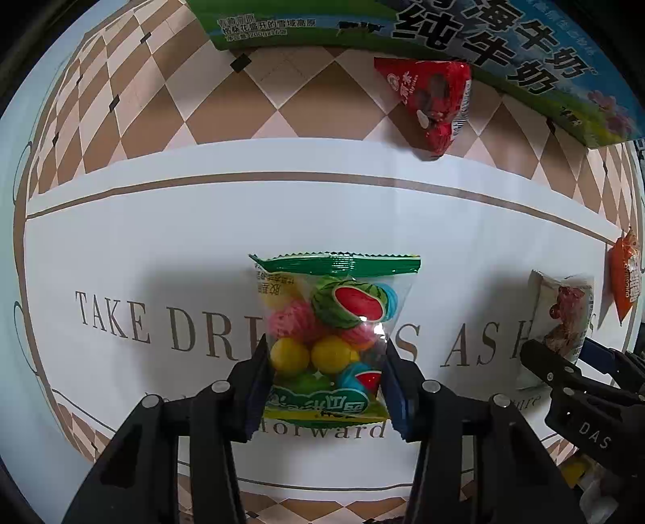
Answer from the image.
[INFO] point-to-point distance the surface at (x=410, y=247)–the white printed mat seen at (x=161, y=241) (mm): 148
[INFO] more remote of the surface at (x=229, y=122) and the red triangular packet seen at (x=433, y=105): surface at (x=229, y=122)
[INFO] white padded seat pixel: can't see any white padded seat
